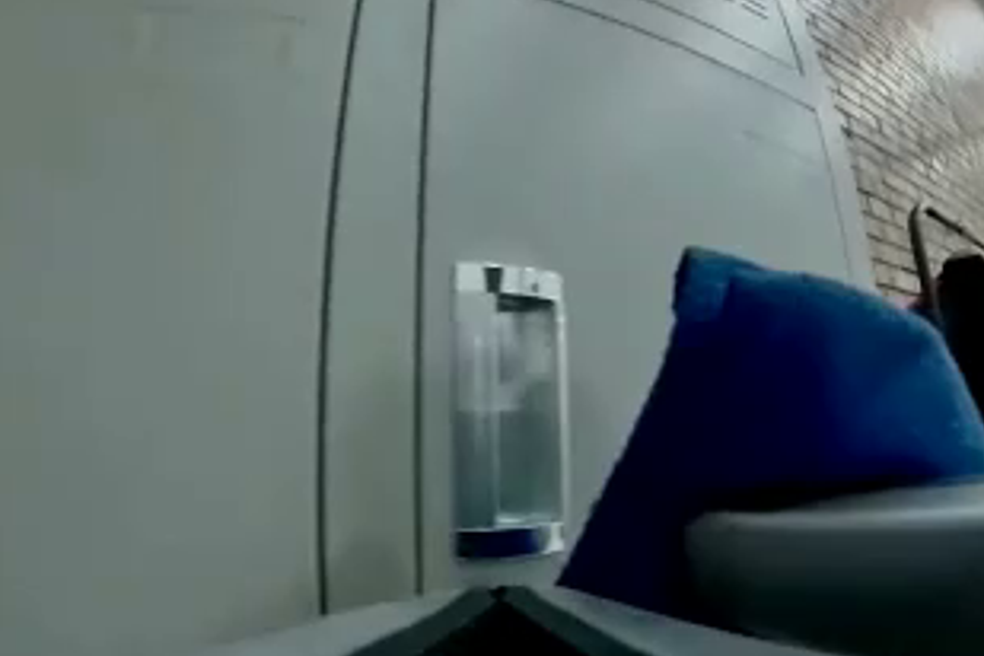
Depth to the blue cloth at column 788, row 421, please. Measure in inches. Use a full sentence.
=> The blue cloth at column 788, row 421 is at a depth of 3.3 in.
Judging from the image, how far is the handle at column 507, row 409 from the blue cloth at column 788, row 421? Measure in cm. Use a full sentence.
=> The blue cloth at column 788, row 421 lies at a distance from the handle at column 507, row 409 of about 10.3 cm.
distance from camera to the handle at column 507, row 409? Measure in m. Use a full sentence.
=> In this image, the depth of the handle at column 507, row 409 is roughly 0.172 m.
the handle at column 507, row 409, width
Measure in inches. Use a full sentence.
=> The real-world width of the handle at column 507, row 409 is close to 1.7 in.
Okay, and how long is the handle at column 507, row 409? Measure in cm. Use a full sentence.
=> Taking its longest dimension, the handle at column 507, row 409 measures about 10.6 cm.
